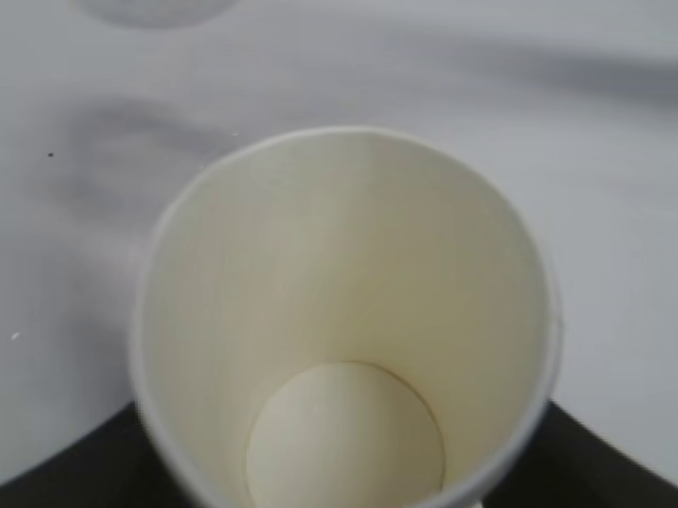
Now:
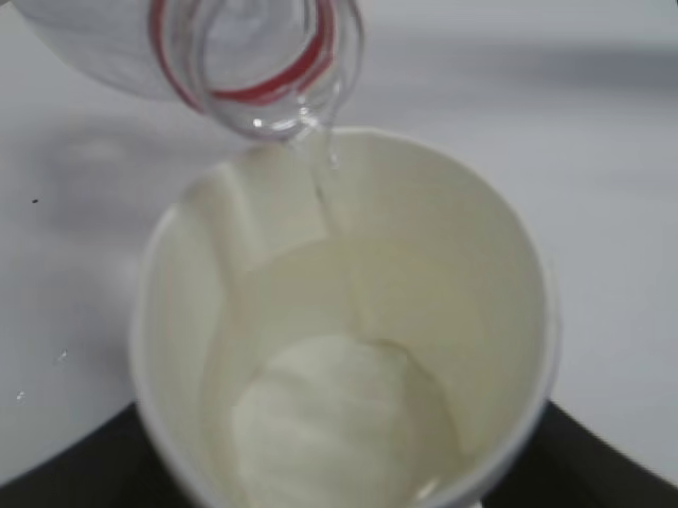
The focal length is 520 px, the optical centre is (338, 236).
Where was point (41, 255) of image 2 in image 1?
[50, 205]
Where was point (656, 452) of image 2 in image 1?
[608, 431]
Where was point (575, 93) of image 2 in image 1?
[575, 98]
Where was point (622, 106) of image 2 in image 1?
[619, 114]
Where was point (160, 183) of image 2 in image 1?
[168, 148]
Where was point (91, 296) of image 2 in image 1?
[94, 246]
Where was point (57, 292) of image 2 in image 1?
[62, 239]
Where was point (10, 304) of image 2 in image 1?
[16, 246]
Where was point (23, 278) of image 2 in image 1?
[31, 224]
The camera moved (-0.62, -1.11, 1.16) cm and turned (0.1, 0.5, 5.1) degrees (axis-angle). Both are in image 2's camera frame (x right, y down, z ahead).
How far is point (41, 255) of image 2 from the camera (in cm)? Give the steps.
In image 1: (50, 205)
Lens distortion: small
With the camera's turn undone = (50, 205) rotated by (-0.1, -0.5, -5.1) degrees = (42, 232)
Shift in y = 232 - 255 = -23 px
Pixels from centre = 232 - 236 = -4 px
Depth = (focal length * move down - pixels from centre * move ahead) / shift = (520 * (-1.11) - (-4) * 1.16) / (-23) = (-577.2 - (-4.64)) / (-23) = -572.56 / (-23) = 24.9 cm
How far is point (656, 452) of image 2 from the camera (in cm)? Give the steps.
In image 1: (608, 431)
Lens distortion: small
With the camera's turn undone = (608, 431) rotated by (-0.1, -0.5, -5.1) degrees = (619, 407)
Shift in y = 407 - 452 = -45 px
Pixels from centre = 407 - 236 = 171 px
Depth = (focal length * move down - pixels from centre * move ahead) / shift = (520 * (-1.11) - 171 * 1.16) / (-45) = (-577.2 - 198.36) / (-45) = -775.56 / (-45) = 17.2 cm
